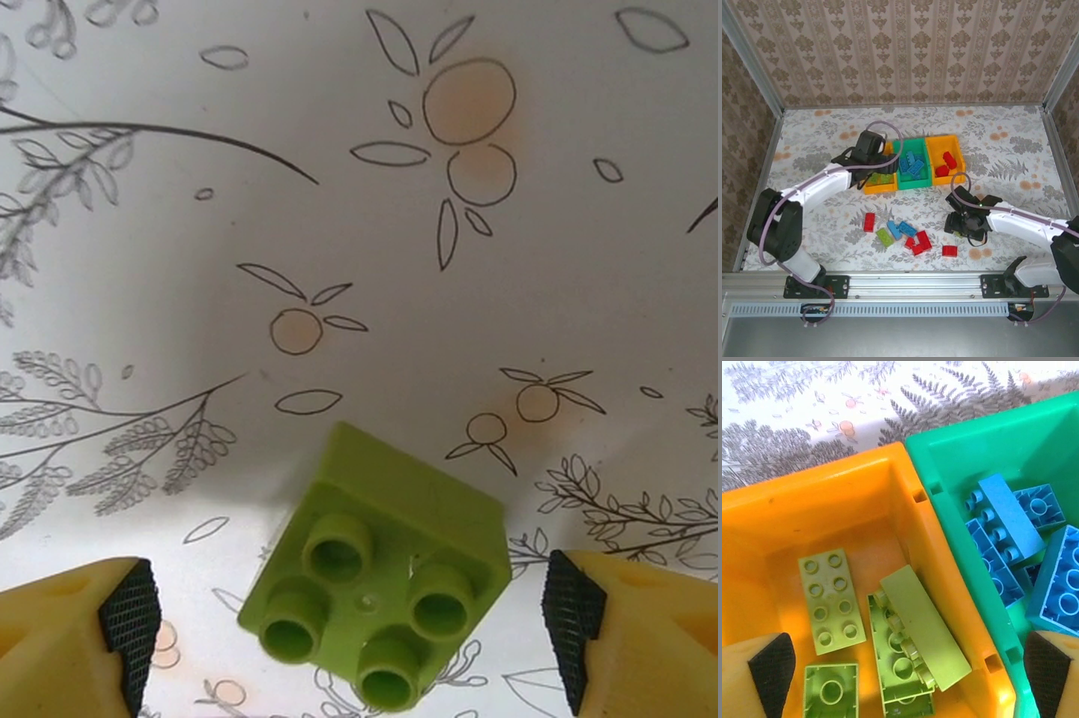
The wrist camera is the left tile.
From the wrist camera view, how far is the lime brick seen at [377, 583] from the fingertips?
0.8 cm
